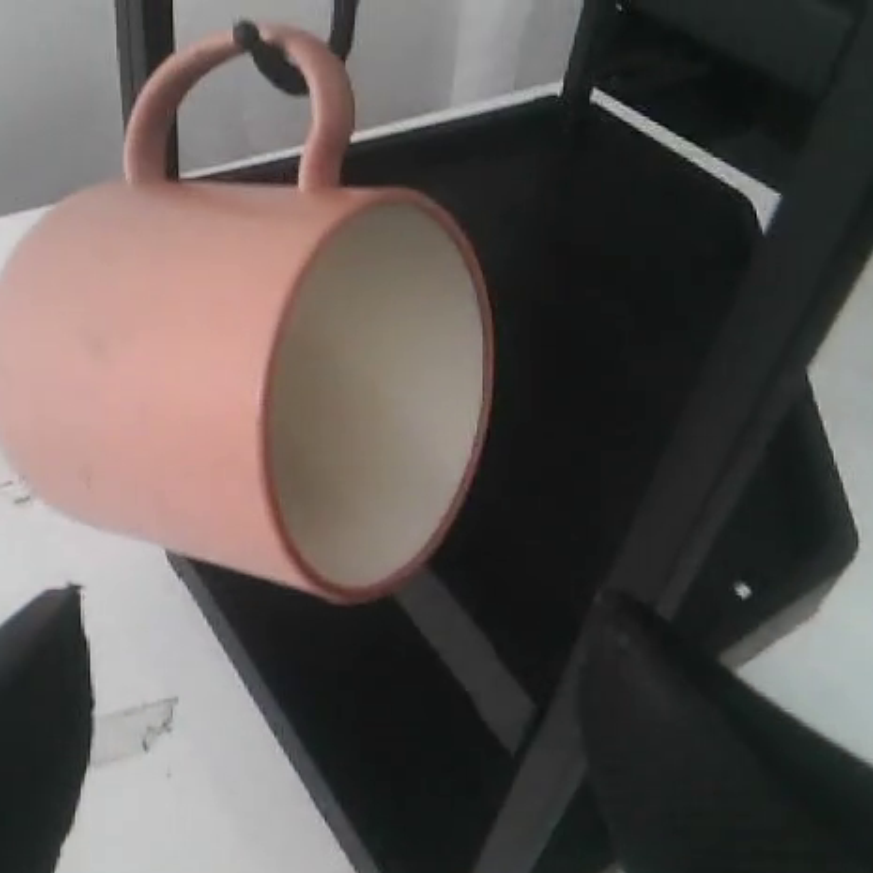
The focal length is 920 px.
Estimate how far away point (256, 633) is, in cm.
39.7
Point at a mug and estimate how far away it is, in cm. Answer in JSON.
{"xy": [241, 374], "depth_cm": 16.2}
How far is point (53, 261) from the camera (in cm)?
20.1
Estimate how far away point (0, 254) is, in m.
0.613
